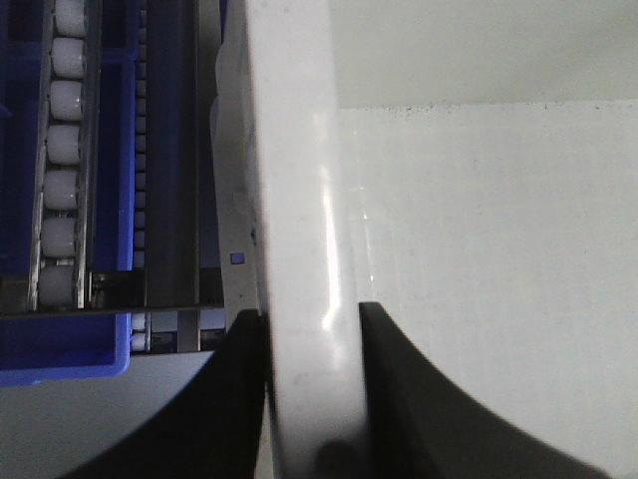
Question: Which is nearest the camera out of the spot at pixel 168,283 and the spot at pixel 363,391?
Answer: The spot at pixel 363,391.

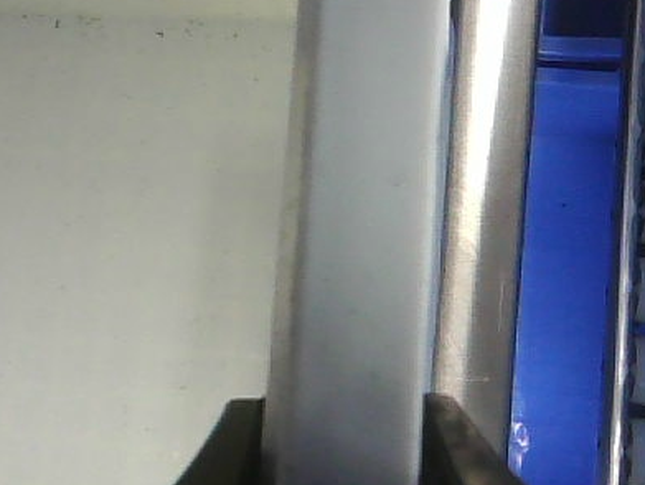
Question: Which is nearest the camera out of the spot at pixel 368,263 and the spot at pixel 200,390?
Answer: The spot at pixel 368,263.

